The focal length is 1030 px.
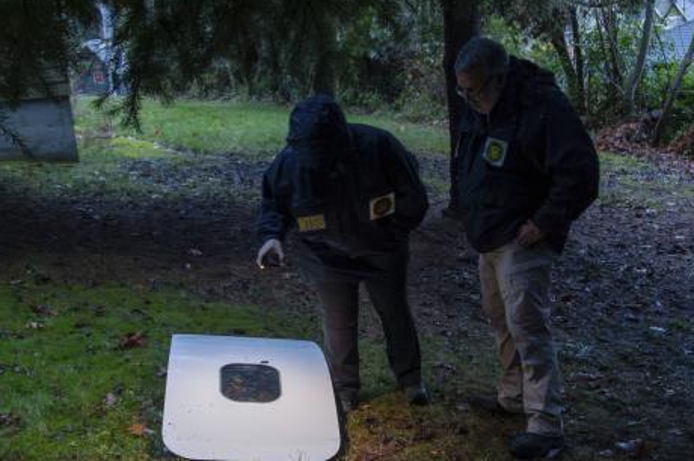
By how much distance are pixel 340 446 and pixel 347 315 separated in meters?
0.82

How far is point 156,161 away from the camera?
13.9 meters

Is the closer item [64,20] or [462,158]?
[64,20]

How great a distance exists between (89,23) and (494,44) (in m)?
1.81

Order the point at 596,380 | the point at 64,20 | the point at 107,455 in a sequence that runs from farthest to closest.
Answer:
the point at 596,380 → the point at 107,455 → the point at 64,20

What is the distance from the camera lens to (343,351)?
19.0 feet

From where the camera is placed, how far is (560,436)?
17.3ft

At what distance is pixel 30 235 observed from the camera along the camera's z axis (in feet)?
30.1

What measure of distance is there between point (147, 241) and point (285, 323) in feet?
8.37

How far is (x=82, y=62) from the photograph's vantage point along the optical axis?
4.15m

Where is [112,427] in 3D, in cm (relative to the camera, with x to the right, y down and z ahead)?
(-123, 103, 529)

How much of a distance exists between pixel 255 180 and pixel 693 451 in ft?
26.7

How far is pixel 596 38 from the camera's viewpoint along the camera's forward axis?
801 inches

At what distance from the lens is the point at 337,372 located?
228 inches

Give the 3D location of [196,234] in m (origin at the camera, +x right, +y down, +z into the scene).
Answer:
(-1.45, 0.04, 9.93)

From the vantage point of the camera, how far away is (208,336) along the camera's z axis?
18.8ft

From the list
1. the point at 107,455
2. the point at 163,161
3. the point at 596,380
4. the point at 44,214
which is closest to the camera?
the point at 107,455

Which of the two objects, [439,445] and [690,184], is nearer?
[439,445]

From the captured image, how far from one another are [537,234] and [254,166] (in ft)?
30.8

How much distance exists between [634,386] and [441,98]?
1427 centimetres

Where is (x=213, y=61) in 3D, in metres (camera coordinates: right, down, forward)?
(-0.61, -0.77, 4.77)

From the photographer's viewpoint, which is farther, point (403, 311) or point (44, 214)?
point (44, 214)

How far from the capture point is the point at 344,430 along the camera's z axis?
5.37m
